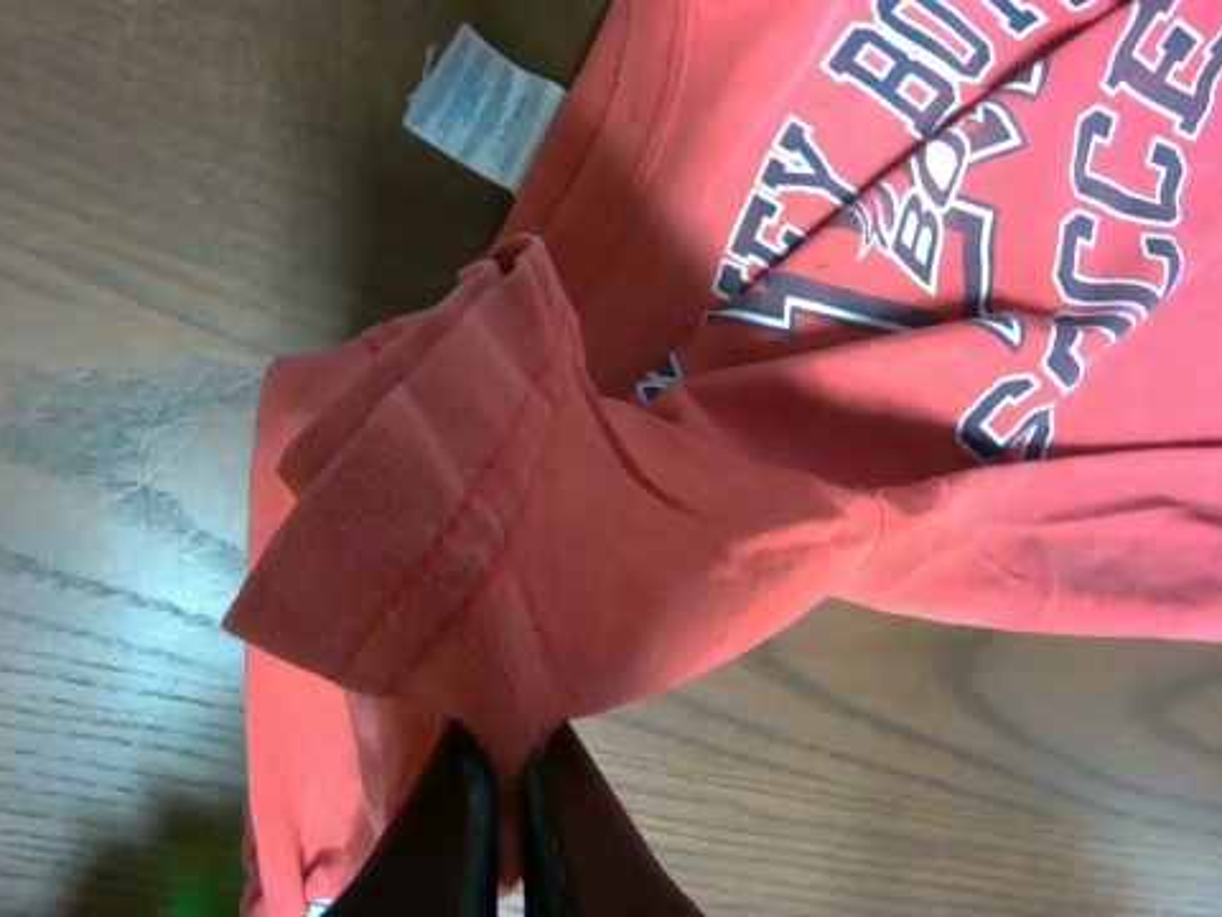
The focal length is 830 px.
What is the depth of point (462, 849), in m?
0.063
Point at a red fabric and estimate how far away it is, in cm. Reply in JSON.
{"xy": [966, 421], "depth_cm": 27.3}
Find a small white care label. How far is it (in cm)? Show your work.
Pixel: (484, 105)
Edge pixels: (431, 72), (539, 144)
Span in pixels = √((539 - 431)² + (144 - 72)²) = 130 px
Physical span ≈ 3.6 cm
Distance from the camera = focal length · physical span / span in pixels = 830 · 3.6 / 130 = 23.0 cm
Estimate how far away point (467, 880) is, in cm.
6.3
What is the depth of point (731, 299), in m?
0.255
